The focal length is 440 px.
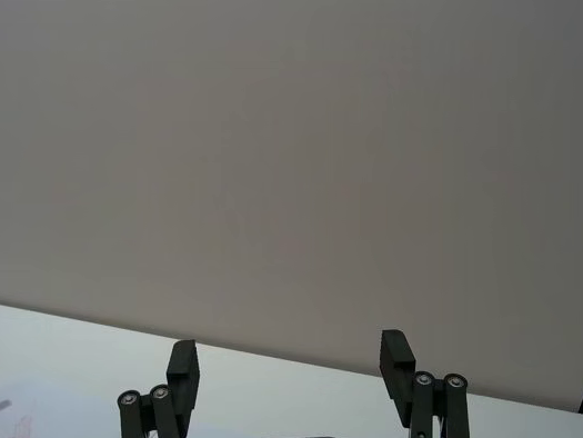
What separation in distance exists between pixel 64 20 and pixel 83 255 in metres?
0.236

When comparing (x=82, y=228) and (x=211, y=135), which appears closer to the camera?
(x=211, y=135)

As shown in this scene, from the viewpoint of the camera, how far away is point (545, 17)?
29.4 centimetres

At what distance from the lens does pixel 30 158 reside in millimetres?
440

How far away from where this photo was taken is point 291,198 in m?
0.388

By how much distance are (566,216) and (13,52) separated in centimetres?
49.3

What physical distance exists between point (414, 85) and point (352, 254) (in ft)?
0.494

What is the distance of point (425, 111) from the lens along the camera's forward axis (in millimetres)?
334

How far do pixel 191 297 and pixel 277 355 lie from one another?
0.110 meters

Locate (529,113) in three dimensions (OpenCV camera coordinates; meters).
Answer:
(0.169, -0.075, 0.318)

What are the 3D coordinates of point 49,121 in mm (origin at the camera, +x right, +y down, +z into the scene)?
(-234, -94, 417)

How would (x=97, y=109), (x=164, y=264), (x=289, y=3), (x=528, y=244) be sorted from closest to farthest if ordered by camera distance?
(x=289, y=3) → (x=528, y=244) → (x=97, y=109) → (x=164, y=264)

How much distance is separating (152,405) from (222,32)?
295mm

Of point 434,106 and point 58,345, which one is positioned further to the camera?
point 58,345

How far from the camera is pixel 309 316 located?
433mm

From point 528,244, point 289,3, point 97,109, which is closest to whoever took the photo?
point 289,3

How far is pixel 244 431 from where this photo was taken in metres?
0.363

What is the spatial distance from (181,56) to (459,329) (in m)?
0.340

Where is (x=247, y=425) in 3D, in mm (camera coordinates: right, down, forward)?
(-38, 178, 369)

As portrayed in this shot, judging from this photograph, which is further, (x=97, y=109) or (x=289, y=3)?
(x=97, y=109)

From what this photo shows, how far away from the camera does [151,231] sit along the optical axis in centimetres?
43.9

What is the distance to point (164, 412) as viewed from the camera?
12.8 centimetres

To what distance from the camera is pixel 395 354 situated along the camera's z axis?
0.504 ft
